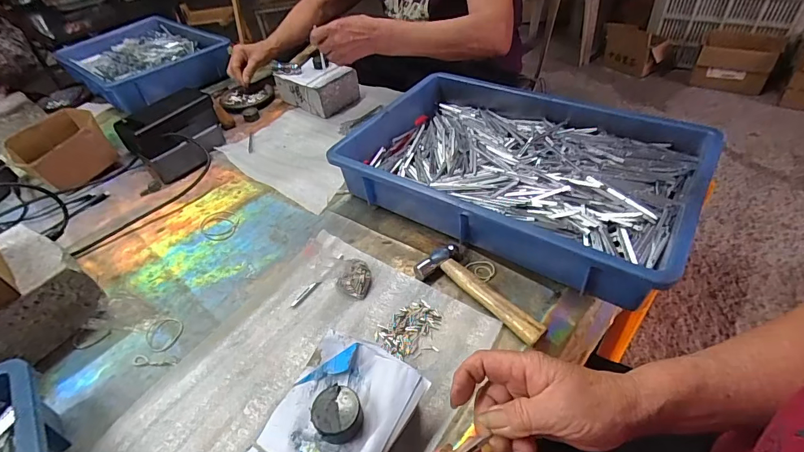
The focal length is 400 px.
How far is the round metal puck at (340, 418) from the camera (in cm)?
32.1
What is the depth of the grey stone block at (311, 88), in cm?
82.7
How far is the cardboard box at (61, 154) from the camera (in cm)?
71.1
